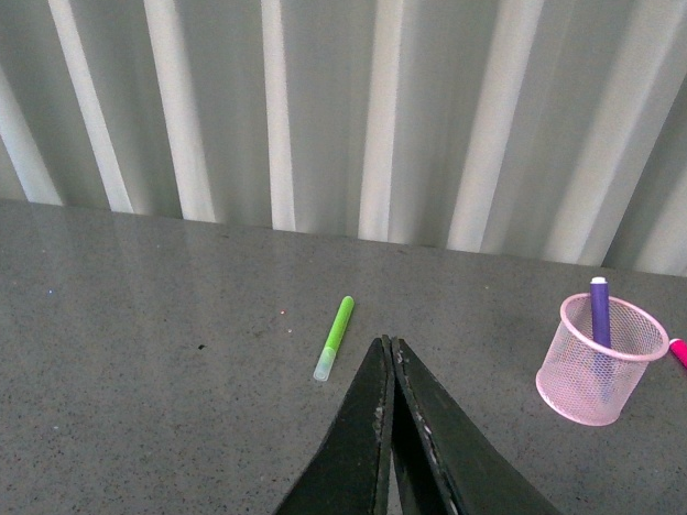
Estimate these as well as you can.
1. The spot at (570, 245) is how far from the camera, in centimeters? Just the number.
67.1
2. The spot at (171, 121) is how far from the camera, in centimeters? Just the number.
64.4
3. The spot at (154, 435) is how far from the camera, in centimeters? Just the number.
38.4
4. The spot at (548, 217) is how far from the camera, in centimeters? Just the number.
69.0
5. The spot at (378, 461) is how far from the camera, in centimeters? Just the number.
6.3
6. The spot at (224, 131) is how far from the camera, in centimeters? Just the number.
67.1
